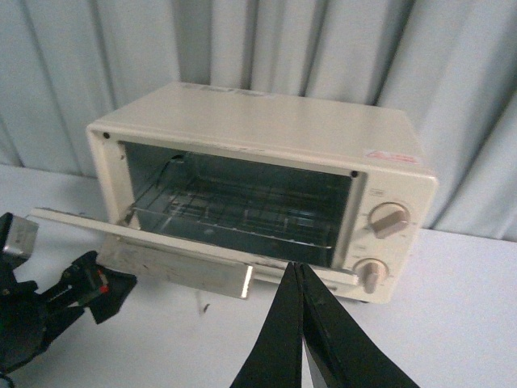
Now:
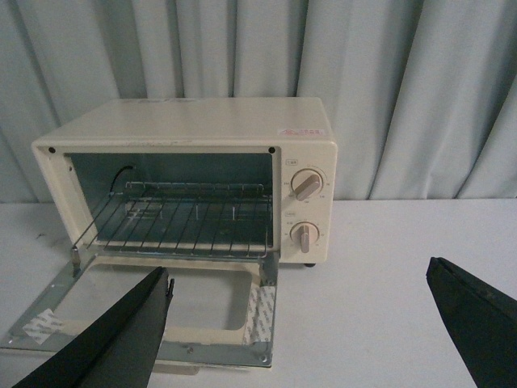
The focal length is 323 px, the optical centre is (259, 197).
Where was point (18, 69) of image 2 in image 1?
[81, 38]
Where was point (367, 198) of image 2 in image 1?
[432, 227]
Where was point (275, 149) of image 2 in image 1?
[360, 174]
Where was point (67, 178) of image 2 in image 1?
[117, 164]
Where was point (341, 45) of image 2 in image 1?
[444, 54]
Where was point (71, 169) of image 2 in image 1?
[123, 157]
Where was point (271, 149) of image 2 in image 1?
[353, 172]
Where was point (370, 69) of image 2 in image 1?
[472, 86]
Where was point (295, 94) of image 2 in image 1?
[376, 103]
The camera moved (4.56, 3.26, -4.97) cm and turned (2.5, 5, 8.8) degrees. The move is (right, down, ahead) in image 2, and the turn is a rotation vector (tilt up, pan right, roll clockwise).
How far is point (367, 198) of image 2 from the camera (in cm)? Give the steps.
Match in image 1: (432, 227)
Lens distortion: small
Without the rotation = (432, 227) rotated by (-2.5, -5, -8.8) degrees = (401, 216)
Shift in x = 401 - 367 = 34 px
Pixels from centre = 401 - 259 = 142 px
Depth = (focal length * move right - pixels from centre * move ahead) / shift = (323 * 4.56 - 142 * (-4.97)) / 34 = (1472.88 - (-705.74)) / 34 = 2178.62 / 34 = 64.1 cm
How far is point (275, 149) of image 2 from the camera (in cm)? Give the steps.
Match in image 1: (360, 174)
Lens distortion: small
Without the rotation = (360, 174) rotated by (-2.5, -5, -8.8) degrees = (326, 176)
Shift in x = 326 - 275 = 51 px
Pixels from centre = 326 - 259 = 67 px
Depth = (focal length * move right - pixels from centre * move ahead) / shift = (323 * 4.56 - 67 * (-4.97)) / 51 = (1472.88 - (-332.99)) / 51 = 1805.87 / 51 = 35.4 cm
